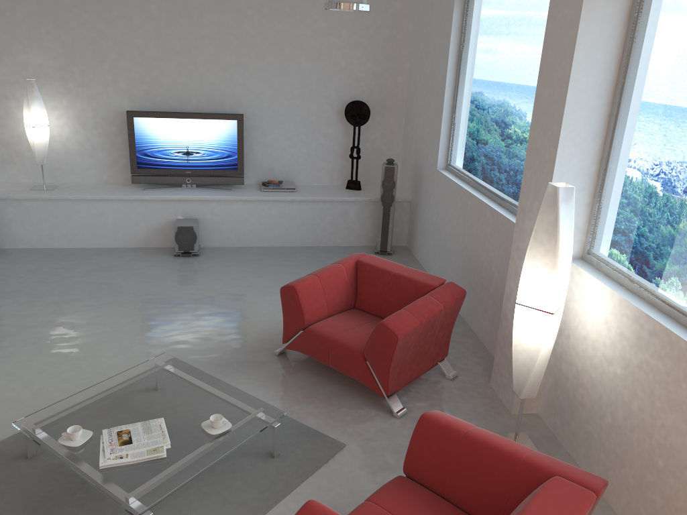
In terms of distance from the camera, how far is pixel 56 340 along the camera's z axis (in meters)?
4.98

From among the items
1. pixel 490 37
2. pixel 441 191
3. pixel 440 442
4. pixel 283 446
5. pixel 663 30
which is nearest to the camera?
pixel 440 442

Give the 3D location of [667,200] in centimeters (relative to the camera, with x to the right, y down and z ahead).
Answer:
(173, -31, 317)

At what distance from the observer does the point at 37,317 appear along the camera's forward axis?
17.6 feet

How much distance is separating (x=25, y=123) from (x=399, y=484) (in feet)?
19.9

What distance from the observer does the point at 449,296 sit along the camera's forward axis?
4.50 meters

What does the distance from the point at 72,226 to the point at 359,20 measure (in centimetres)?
423

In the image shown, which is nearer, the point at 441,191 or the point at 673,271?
the point at 673,271

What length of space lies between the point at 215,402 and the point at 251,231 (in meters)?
3.81

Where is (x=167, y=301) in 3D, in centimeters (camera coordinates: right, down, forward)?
(-172, 43, 580)

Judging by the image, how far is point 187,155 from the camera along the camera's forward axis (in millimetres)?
7255

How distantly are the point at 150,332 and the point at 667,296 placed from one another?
13.1ft

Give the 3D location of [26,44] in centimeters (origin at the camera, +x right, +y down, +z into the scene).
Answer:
(-361, -243, 678)

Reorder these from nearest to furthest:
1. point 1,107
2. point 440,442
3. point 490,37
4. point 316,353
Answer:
point 440,442
point 316,353
point 490,37
point 1,107

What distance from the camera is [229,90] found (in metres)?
7.30

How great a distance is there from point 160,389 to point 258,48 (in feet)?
15.6

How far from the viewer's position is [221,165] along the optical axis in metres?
7.36

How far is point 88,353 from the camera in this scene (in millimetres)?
4816

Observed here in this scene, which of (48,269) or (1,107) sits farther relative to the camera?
(1,107)

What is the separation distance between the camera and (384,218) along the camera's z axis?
7.22m

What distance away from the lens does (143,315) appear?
18.0 ft

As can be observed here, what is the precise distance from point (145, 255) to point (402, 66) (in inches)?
155

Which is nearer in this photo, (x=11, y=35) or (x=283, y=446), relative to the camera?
(x=283, y=446)
